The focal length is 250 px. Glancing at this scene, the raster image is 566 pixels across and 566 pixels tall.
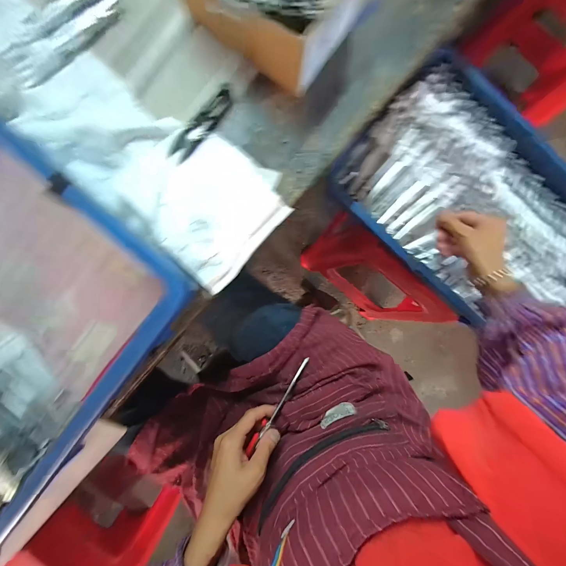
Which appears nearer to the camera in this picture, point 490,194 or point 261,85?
point 261,85

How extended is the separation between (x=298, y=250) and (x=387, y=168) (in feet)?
1.81

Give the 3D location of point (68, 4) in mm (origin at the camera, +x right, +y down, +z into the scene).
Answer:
(-229, -298, 270)

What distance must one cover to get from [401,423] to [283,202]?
337mm

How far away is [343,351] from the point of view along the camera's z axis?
1.254ft

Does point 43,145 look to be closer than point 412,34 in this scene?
Yes

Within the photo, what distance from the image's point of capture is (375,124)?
0.38 meters

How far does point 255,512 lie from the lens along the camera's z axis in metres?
0.33

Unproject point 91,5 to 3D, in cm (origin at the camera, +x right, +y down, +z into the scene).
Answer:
(-20.8, -30.1, 27.4)

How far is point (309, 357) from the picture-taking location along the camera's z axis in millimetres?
368

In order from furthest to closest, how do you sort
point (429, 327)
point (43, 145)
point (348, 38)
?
point (429, 327), point (348, 38), point (43, 145)

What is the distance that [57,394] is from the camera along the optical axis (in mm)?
249

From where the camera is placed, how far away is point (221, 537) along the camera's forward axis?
25.9 centimetres

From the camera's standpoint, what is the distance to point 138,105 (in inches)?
10.86

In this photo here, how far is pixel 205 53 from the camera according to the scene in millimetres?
288

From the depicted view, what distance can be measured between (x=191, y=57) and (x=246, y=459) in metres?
0.47

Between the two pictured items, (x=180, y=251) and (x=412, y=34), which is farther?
(x=412, y=34)

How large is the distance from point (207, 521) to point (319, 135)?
17.12 inches

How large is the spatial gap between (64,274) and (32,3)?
0.29 metres

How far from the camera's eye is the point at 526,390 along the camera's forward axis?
27.9 cm

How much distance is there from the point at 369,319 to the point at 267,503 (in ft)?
2.31

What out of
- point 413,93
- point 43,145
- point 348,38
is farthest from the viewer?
point 413,93

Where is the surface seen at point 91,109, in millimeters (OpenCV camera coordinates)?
(-203, -184, 269)
